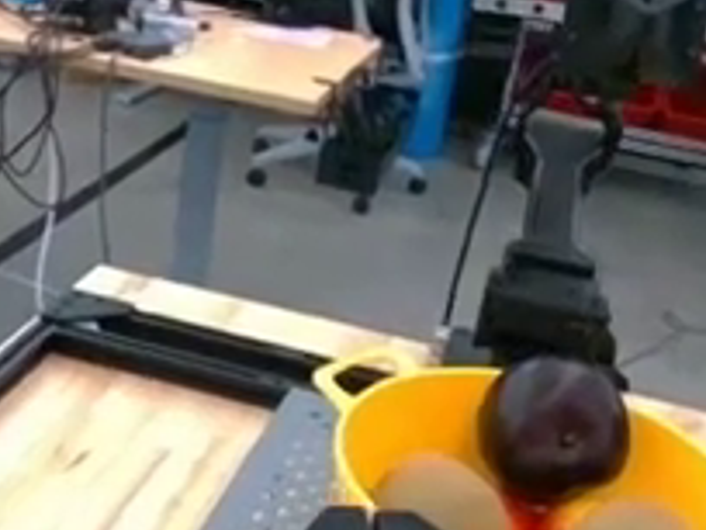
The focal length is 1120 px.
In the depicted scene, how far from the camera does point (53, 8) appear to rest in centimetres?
228.1

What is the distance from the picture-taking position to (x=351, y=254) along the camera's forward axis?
350.0 cm

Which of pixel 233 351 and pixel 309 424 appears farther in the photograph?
pixel 233 351

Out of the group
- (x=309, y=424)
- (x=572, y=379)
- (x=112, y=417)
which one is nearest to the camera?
(x=572, y=379)

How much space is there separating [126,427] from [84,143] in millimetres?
3258

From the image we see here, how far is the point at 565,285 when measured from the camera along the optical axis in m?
0.79

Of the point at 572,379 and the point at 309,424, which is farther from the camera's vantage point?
the point at 309,424

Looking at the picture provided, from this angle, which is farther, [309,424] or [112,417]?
[112,417]

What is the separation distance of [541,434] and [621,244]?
372.9cm

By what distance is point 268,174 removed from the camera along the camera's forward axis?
4.06m

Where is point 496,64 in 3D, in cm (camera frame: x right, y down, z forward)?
(58.1, -81.8, 479.7)

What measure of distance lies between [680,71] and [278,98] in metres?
1.55

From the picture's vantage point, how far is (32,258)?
3.14 metres

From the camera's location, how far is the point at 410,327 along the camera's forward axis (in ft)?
10.12

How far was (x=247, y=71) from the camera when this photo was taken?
222.9cm

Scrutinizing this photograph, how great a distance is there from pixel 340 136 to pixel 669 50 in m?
1.92

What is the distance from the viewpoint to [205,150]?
260.2 cm

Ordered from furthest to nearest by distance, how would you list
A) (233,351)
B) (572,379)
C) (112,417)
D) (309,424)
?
(233,351)
(112,417)
(309,424)
(572,379)

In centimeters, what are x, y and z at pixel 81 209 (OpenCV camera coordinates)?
(-84.6, -16.8, 345.3)

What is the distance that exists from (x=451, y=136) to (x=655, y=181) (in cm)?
87.5

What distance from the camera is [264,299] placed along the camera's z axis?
308.3 centimetres

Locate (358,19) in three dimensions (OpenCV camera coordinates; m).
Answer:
(0.006, -0.740, 3.514)
